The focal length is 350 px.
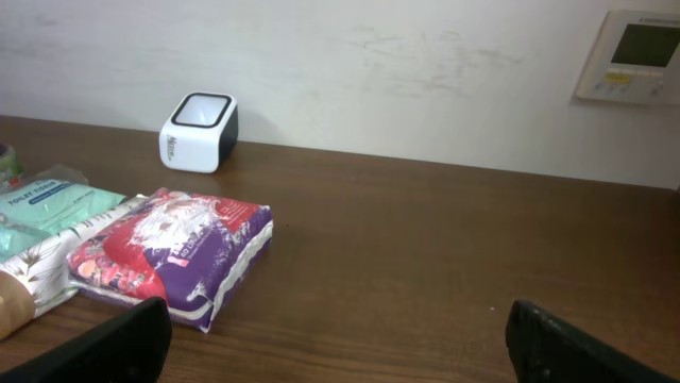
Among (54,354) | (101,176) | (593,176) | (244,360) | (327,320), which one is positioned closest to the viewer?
(54,354)

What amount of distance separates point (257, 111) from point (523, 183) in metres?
0.475

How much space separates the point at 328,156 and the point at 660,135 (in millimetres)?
557

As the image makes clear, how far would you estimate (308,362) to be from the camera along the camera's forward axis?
0.872 ft

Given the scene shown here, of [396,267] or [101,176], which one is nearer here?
[396,267]

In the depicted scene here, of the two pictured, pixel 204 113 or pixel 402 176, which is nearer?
pixel 204 113

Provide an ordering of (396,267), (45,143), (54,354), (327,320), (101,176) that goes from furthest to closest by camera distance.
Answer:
(45,143) > (101,176) > (396,267) > (327,320) > (54,354)

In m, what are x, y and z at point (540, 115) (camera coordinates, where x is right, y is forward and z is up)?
(0.340, 0.572, 0.125)

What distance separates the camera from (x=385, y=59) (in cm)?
55.0

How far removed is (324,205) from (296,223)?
0.057 meters

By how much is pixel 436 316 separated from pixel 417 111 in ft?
1.216

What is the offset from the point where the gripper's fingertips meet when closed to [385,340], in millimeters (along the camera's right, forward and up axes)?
(41, 193, -91)

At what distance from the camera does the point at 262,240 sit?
0.353m

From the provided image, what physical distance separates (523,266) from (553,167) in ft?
1.029

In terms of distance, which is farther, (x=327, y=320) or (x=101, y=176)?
(x=101, y=176)

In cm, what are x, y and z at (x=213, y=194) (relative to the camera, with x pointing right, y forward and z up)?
(-16.9, 46.9, -0.5)

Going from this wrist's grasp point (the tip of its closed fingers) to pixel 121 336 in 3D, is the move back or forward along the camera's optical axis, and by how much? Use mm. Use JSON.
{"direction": "back", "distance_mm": 20}

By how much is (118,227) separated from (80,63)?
0.469 meters

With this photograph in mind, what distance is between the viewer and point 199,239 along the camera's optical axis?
28.8cm

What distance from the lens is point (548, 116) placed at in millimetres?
571

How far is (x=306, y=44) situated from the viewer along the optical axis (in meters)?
0.550

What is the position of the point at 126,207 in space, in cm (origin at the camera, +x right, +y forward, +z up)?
(-21.5, 35.1, -1.8)

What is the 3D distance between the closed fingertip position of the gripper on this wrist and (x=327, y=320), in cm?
22.2

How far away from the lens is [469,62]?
21.29 inches

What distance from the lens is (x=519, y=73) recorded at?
54.3cm

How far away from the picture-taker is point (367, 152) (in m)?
0.631

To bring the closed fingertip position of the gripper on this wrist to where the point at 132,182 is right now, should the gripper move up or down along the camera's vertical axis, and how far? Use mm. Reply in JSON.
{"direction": "up", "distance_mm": 46}
